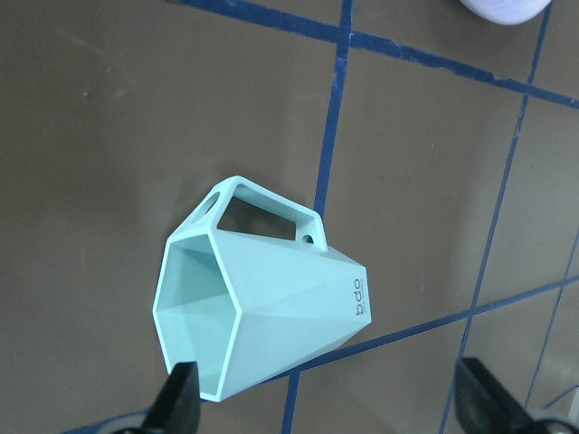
The spot at pixel [99, 58]: less than 4 inches from camera?
no

Which one is deeper in the image, the spot at pixel [332, 368] or the spot at pixel [204, 74]?
the spot at pixel [332, 368]

Give the depth of the spot at pixel [521, 288] relative to the camera.
roughly 20.7 inches

Give me the difference in range between the spot at pixel [293, 193] and the spot at pixel [84, 386], the first being farther.
roughly 1.9 inches

How far into the scene is the spot at pixel [65, 33], counting from the camera?
roughly 7.0 inches

